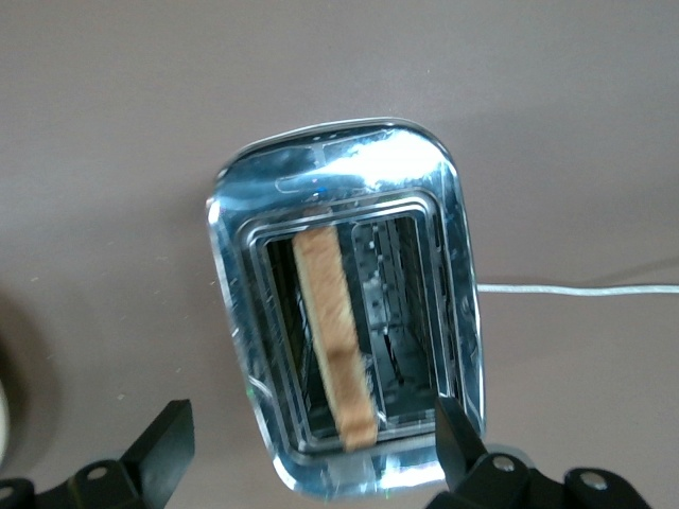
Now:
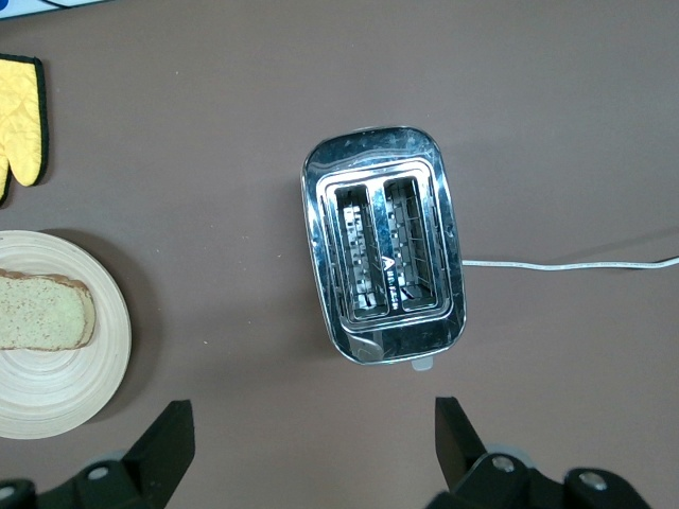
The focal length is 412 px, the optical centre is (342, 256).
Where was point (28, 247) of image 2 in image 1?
out of view
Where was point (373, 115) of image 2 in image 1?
[344, 70]
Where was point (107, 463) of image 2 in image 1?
on the gripper
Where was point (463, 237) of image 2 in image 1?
[472, 252]
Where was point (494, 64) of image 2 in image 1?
out of view
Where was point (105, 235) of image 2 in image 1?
out of view
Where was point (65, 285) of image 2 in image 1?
out of view
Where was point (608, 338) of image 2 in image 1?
[653, 378]
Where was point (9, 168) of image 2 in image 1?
out of view
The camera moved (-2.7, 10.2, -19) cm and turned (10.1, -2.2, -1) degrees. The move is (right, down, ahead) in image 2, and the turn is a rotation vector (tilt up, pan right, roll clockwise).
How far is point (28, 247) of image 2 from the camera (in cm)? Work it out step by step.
Match in image 1: out of view, so can't triangulate
Depth ≈ 57.8 cm
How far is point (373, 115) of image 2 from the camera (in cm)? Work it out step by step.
Match in image 1: (344, 70)
Lens distortion: small
With the camera's turn undone = (344, 70) rotated by (-10.1, 2.2, 1) degrees = (362, 152)
Disparity in y = 152 - 115 = 37 px
Pixels from centre = 152 - 256 = -104 px
Depth = (focal length · move down - pixels from centre · move ahead) / disparity = (412 · 10.2 - (-104) · (-19)) / 37 = (4202.4 - 1976) / 37 = 2226.4 / 37 = 60.2 cm
